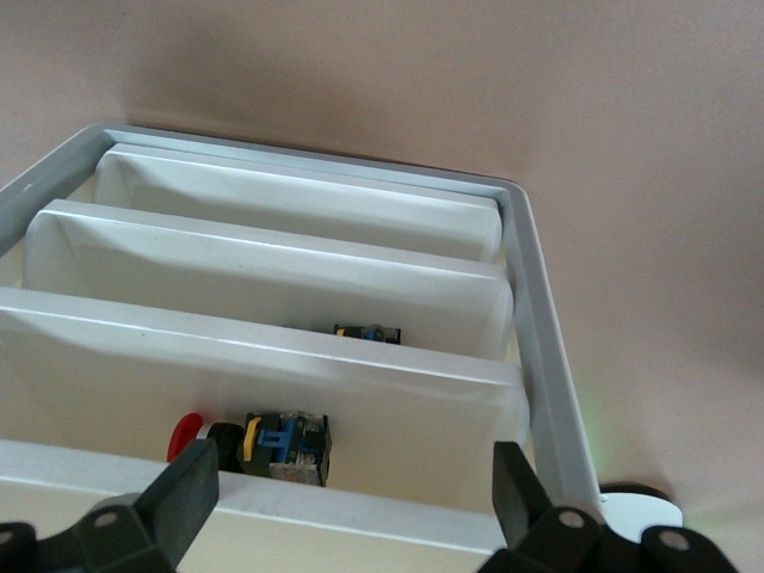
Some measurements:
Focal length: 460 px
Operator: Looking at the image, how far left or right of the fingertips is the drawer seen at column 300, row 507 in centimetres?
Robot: left by 1.8 cm
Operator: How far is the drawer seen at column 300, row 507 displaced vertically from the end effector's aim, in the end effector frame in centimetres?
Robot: down by 0.9 cm
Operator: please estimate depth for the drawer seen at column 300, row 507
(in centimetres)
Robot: 15.4 cm
